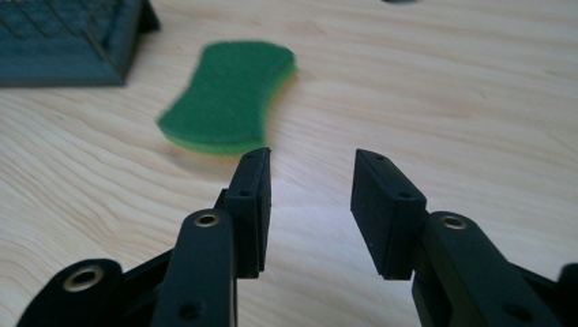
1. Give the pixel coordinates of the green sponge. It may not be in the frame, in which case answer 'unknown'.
column 229, row 94
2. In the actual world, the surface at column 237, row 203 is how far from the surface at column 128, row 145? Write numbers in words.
Eighteen centimetres.
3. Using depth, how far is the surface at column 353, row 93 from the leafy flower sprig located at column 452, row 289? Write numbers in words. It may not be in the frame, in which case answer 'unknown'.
unknown
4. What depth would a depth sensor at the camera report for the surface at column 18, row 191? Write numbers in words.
Twenty-one centimetres.
